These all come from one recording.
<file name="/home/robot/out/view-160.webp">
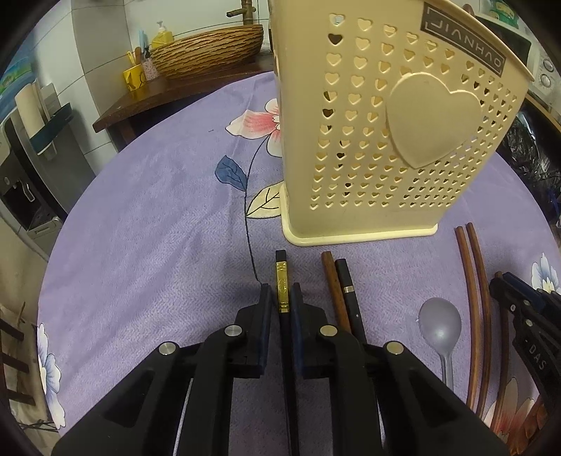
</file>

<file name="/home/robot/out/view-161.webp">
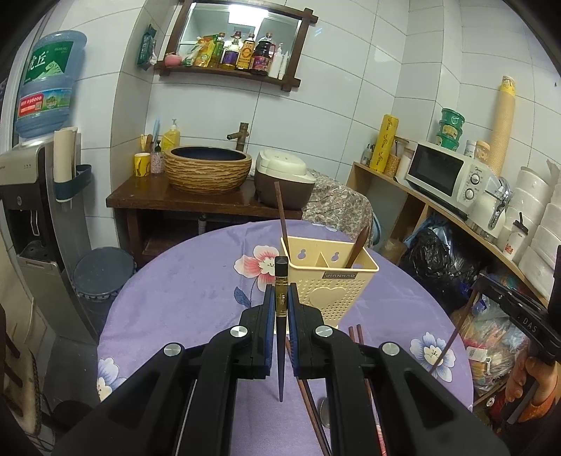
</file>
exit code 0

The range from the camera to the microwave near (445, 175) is 76.1 centimeters.
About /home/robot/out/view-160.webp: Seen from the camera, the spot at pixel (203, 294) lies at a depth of 12.8 centimeters.
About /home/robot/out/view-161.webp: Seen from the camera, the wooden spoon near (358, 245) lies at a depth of 33.5 centimeters.
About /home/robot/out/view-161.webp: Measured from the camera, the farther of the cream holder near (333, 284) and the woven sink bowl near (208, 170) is the woven sink bowl.
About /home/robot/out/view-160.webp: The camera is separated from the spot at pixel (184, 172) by 19.3 centimeters.
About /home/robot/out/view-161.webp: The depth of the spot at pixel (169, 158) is 70.0 centimeters.
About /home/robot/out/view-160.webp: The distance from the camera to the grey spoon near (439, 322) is 11.0 centimeters.
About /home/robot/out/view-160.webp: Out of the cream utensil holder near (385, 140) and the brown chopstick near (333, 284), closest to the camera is the cream utensil holder.
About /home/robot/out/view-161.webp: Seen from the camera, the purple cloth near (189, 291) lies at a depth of 36.9 centimeters.
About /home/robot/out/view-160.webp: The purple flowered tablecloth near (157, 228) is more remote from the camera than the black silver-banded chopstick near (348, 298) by 3.6 centimeters.
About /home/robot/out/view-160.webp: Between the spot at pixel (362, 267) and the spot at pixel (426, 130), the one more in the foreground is the spot at pixel (426, 130).
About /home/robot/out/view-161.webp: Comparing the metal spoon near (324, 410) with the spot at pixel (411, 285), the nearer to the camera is the metal spoon near (324, 410).
